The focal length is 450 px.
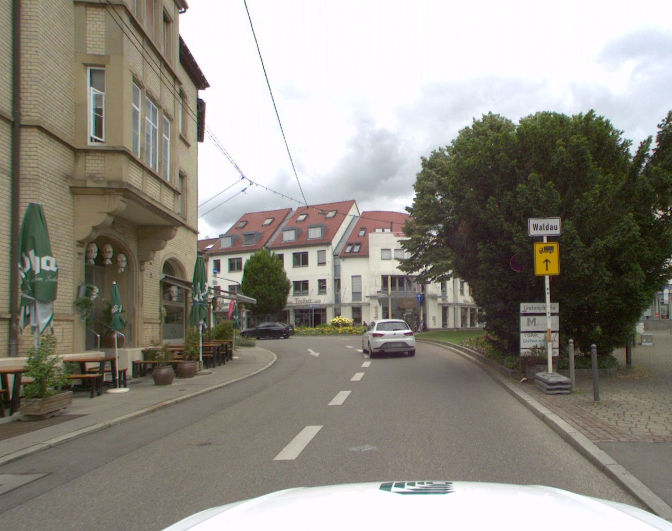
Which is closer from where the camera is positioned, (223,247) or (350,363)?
(350,363)

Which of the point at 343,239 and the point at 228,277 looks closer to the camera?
the point at 343,239

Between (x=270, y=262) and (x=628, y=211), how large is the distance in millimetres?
41032

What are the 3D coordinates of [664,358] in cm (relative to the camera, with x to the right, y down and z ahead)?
(1056, 289, 1263)

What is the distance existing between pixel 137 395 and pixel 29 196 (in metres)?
4.42

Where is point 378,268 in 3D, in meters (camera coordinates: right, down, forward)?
(4.95, 0.35, 48.40)

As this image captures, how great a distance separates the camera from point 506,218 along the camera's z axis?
30.3 ft

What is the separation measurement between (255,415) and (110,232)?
7.65m

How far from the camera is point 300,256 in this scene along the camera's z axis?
54288mm

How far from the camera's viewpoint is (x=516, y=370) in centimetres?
910

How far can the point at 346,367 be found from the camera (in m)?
13.9

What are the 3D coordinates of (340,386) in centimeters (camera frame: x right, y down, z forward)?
(16, 267, 987)

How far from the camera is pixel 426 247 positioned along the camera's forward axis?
26.3m

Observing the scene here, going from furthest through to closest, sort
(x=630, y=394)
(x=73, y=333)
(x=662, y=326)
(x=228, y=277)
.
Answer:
(x=228, y=277)
(x=662, y=326)
(x=73, y=333)
(x=630, y=394)

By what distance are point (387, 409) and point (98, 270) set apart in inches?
396

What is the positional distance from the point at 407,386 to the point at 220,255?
5120cm

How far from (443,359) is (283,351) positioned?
35.3ft

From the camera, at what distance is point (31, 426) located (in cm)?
734

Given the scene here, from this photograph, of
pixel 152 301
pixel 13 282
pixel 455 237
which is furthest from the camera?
pixel 152 301

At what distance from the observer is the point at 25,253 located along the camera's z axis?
10.1 meters

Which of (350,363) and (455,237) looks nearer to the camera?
(455,237)

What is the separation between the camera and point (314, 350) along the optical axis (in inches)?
910

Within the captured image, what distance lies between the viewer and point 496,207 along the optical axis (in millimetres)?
9820
